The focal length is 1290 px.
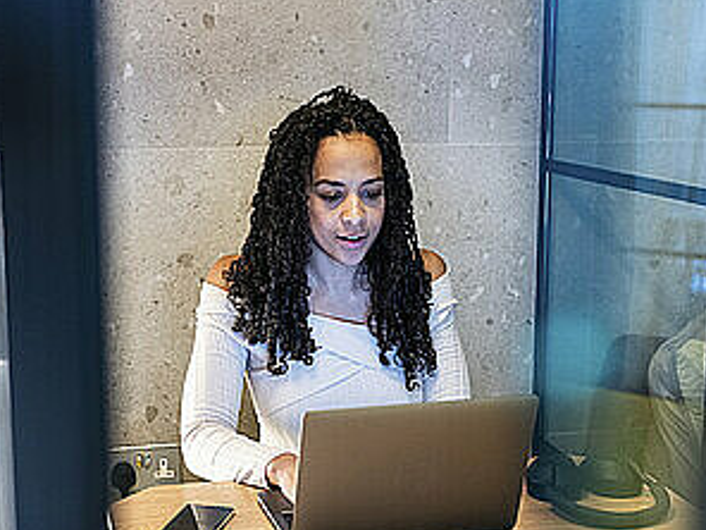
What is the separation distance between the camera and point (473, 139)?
289cm

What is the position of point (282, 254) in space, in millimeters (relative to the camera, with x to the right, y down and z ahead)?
(-123, -18, 2249)

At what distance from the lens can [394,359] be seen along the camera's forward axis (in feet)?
7.47

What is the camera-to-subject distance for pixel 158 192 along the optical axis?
8.85ft

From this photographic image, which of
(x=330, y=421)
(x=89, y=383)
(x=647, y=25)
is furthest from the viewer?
(x=647, y=25)

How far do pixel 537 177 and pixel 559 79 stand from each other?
0.23 metres

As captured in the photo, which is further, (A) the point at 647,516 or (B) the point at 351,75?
(B) the point at 351,75

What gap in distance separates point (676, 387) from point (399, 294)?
52 centimetres

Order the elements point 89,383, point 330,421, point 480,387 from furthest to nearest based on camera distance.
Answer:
point 480,387
point 330,421
point 89,383

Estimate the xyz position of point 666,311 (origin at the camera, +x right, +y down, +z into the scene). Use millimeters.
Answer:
(589, 88, 2427)

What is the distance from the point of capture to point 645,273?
2.55 meters

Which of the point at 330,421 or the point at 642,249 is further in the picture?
the point at 642,249

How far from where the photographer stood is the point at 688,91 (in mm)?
2309

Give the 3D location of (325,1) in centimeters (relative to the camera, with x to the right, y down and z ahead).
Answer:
(-6, -55, 274)

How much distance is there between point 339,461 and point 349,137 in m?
0.80

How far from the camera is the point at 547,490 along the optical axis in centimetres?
195

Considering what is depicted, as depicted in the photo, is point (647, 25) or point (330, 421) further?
point (647, 25)

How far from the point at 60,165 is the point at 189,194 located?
2.41m

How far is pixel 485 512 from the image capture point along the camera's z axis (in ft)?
5.84

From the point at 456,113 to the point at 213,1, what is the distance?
0.59 meters

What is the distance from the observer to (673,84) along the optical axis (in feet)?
7.76

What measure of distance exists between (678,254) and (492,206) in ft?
2.02

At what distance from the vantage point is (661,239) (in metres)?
2.47
